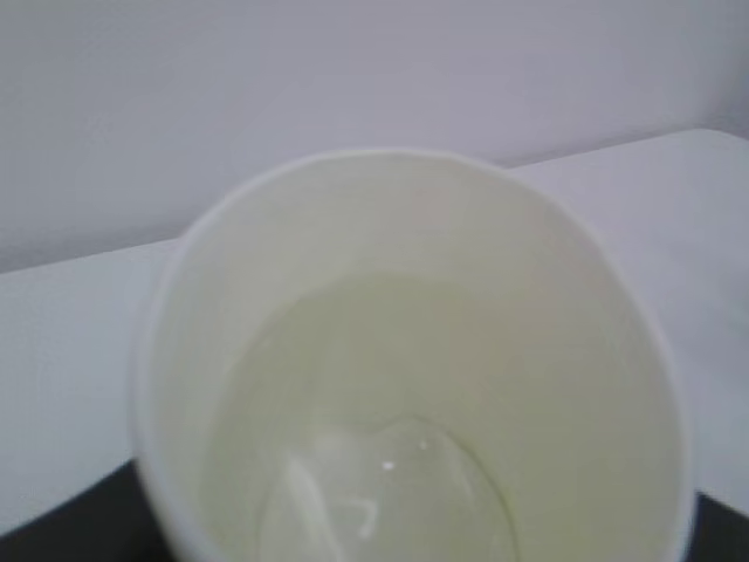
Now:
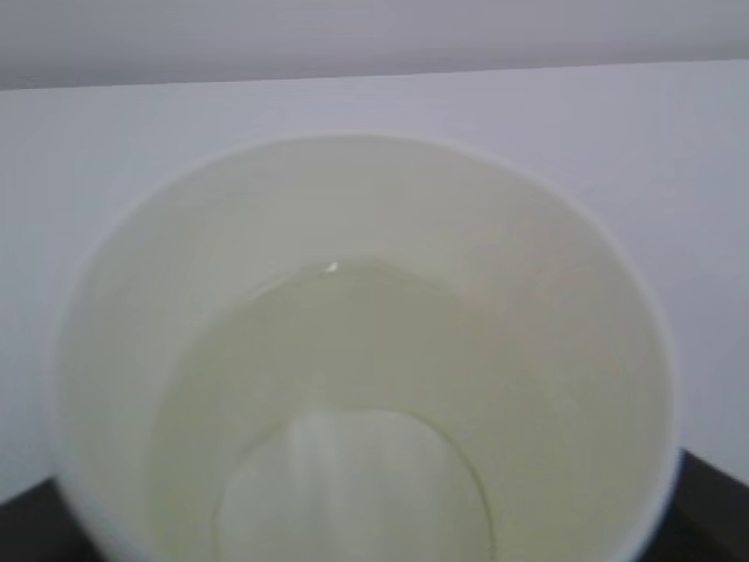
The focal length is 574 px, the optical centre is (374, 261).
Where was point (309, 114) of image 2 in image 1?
[76, 315]
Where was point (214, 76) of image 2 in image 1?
out of view
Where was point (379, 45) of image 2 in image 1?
[151, 218]
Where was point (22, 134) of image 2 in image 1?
out of view
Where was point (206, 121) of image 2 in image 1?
out of view
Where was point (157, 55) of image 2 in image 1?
out of view
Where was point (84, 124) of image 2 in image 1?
out of view
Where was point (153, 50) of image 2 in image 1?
out of view
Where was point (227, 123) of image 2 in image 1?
out of view
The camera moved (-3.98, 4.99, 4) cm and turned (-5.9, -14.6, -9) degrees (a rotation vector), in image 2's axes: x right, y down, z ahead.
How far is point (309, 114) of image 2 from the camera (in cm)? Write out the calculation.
Same point in image 1: (76, 315)
Lens distortion: small
Without the rotation = (76, 315) rotated by (5.9, 14.6, 9) degrees = (243, 221)
Shift in y = 221 − 114 = 107 px
Pixels from centre = 221 − 261 = -40 px
Depth = (focal length × move down − pixels from centre × move ahead) ÷ shift = (574 × 4.99 − (-40) × 4) ÷ 107 = (2864.26 − (-160)) ÷ 107 = 3024.26 ÷ 107 = 28.3 cm
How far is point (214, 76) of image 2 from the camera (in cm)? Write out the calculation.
Same point in image 1: out of view, so can't triangulate
Estimated depth ≈ 34.0 cm
